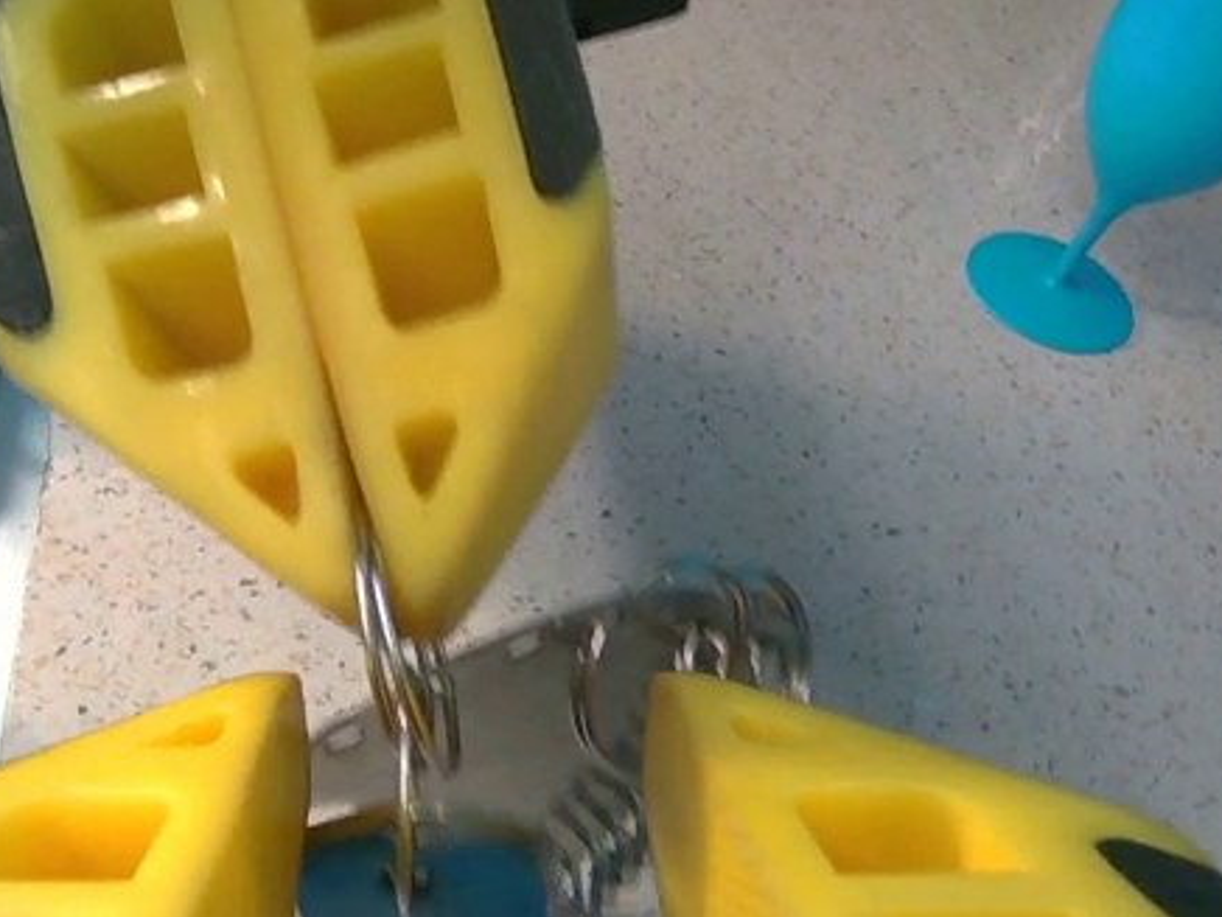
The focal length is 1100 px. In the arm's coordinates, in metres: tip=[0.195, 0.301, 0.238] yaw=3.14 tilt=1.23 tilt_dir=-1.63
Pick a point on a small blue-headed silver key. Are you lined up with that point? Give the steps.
Small blue-headed silver key: pixel (419, 912)
Spot straight below the gripper: below the picture
Gap right in the picture ≈ -0.002 m
Gap up in the picture ≈ -0.008 m, after correcting for the viewing angle (in raw pixels, the point is above the landing spot)
Picture right, in the arm's axes = (cos(yaw), sin(yaw)) = (cos(3.14), sin(3.14)) = (-1.000, 0.002)
Picture up, in the arm's axes = (-sin(yaw), cos(yaw)) = (-0.002, -1.000)
Move = gap right × picture right + gap up × picture up = -0.002 × (-1.000, 0.002) + (-0.008) × (-0.002, -1.000) = (0.002, 0.008) m
Goal = tip + move = (0.195, 0.301) + (0.002, 0.008) = (0.197, 0.309) m
Length of the move = √(0.002² + 0.008²) = 0.008 m
Lined up (within 0.02 m)? 0.008 < 0.02, so yes
